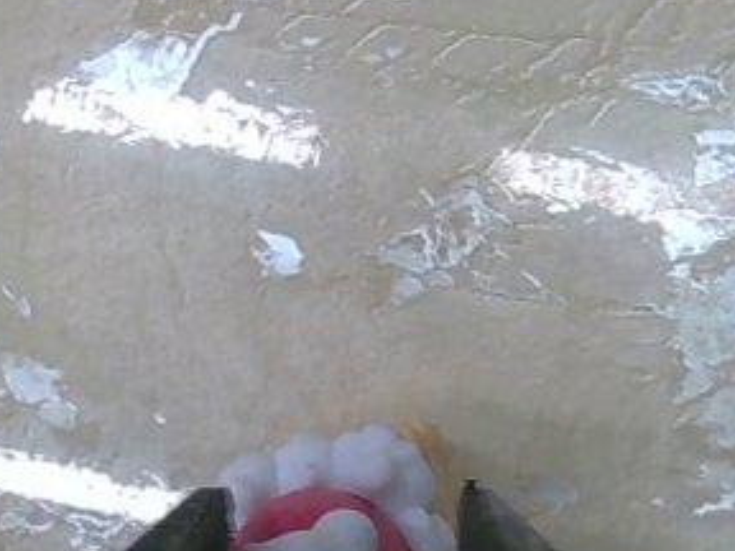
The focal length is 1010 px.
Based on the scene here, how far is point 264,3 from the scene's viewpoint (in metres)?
0.20

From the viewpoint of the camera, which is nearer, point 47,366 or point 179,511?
point 179,511

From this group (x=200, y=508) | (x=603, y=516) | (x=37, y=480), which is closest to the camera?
(x=200, y=508)

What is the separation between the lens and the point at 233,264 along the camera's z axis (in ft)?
0.66

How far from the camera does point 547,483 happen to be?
0.615ft

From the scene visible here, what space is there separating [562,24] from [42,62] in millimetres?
106

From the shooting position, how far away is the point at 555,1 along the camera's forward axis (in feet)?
0.64

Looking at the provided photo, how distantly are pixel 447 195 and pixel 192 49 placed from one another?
6.0 cm

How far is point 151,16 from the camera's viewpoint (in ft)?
0.69

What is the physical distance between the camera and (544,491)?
0.19 metres

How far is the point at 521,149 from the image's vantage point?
19.4 cm

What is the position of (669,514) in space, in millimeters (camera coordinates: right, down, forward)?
(56, 44, 183)

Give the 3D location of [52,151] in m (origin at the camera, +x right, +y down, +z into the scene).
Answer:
(-0.066, -0.025, 0.211)

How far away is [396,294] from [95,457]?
71mm

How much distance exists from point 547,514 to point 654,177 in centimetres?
6.6

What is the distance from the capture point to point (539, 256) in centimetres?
19.1

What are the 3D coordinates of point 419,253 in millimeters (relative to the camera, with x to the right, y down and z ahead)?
(10, -4, 195)

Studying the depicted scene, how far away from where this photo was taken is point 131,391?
204 mm

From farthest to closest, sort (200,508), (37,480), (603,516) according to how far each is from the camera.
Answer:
(37,480), (603,516), (200,508)

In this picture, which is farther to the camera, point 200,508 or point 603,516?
point 603,516

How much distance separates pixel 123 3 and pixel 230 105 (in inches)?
1.25

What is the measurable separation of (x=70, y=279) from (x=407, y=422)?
0.250 ft

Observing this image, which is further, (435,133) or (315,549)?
(435,133)
